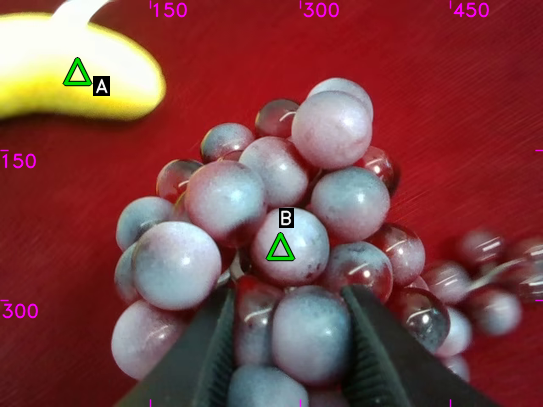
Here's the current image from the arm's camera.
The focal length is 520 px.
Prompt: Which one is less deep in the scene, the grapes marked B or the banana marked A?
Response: The grapes

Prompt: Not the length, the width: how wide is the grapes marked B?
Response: 1.7 centimetres

